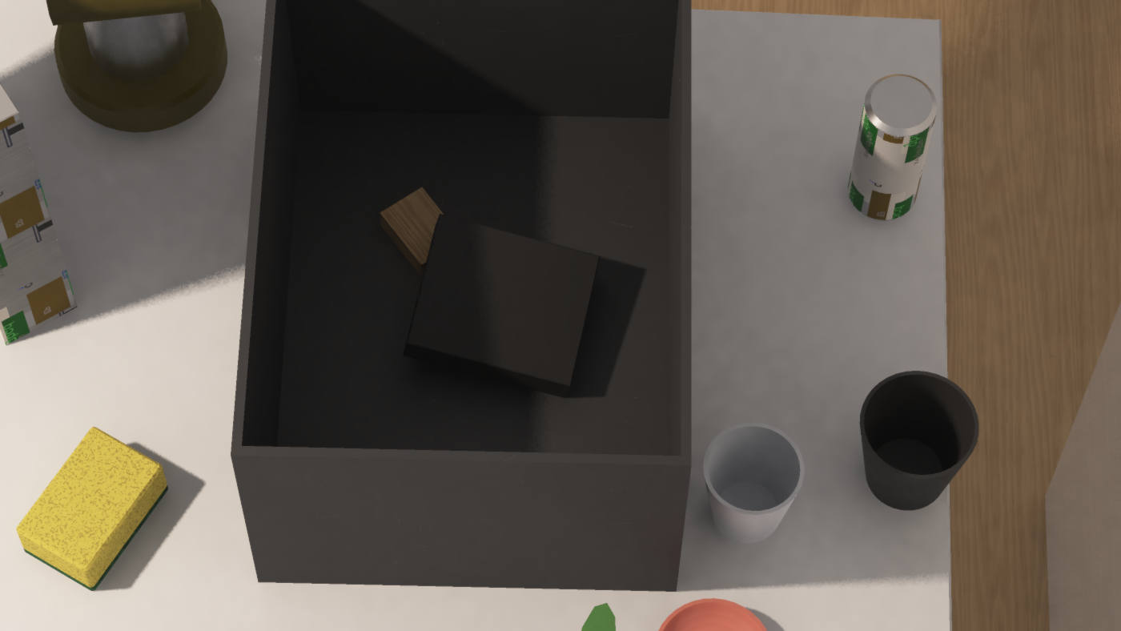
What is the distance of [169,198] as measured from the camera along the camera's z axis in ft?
7.393

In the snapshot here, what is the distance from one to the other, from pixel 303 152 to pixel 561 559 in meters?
0.414

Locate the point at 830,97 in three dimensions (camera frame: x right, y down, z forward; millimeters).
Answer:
(211, -171, 2301)

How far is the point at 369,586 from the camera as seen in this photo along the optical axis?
6.921 ft

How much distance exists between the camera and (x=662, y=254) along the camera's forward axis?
2.232 metres

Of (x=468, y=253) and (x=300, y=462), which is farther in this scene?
(x=468, y=253)

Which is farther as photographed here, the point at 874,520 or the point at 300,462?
the point at 874,520

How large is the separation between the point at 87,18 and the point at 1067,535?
4.245ft

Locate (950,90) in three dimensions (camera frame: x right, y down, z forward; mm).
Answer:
(452, -260, 3407)

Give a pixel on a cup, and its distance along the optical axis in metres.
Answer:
(915, 437), 2.160 metres

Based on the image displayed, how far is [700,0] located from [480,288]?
1363mm

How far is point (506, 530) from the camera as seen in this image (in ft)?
6.616

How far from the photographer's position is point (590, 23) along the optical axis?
7.116 ft

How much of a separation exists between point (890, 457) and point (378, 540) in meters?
0.390

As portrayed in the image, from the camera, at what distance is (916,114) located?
7.014 ft

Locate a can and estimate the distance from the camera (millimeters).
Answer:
(891, 146), 2149 millimeters

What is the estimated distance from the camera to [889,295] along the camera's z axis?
2.221m

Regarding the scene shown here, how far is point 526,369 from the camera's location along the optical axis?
2148 mm
